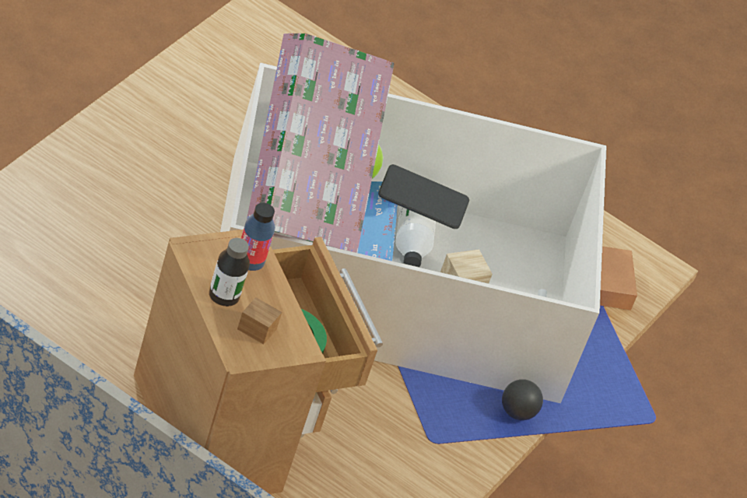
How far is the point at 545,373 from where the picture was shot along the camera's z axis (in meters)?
4.54

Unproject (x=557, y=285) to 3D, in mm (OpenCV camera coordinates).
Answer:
(314, 63, 4770)

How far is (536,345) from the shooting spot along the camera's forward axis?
449.3 centimetres

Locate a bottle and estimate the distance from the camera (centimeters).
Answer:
[259,234], 414.3 centimeters

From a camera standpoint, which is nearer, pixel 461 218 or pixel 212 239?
pixel 212 239

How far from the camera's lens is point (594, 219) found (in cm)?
462.1

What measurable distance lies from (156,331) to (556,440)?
134.4cm

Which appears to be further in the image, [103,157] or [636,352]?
[636,352]

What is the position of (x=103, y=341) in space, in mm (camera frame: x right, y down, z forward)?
(-428, 148, 4442)

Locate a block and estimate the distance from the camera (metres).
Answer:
(259, 320), 4.074 metres

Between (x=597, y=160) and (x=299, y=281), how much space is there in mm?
660

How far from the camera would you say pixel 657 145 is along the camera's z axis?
6103mm

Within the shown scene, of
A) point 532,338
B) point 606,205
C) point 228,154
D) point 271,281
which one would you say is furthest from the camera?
point 606,205

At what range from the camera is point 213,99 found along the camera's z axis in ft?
16.08

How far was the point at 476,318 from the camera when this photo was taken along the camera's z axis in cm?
446.3

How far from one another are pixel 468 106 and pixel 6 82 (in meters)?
1.00

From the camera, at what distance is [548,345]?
4.49m

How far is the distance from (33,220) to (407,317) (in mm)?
644

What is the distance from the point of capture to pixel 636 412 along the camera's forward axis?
4607 millimetres
